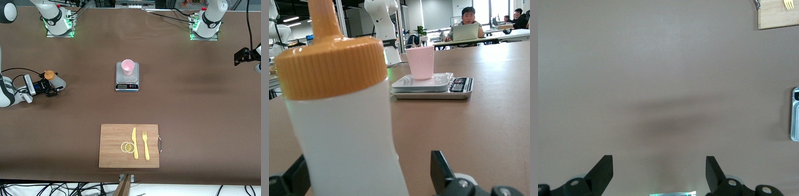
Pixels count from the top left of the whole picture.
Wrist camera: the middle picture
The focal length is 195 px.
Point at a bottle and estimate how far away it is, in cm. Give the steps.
Pixel: (346, 127)
Opposite edges: (283, 95), (386, 76)
Apparent size = sqrt((386 - 283)^2 + (95 - 76)^2) = 105 px
Physical size ≈ 4.5 cm
Distance from the camera = focal length * physical size / apparent size = 195 * 4.5 / 105 = 8.4 cm
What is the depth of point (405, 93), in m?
0.49
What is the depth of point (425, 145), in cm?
28.2
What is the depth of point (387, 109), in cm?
9.6
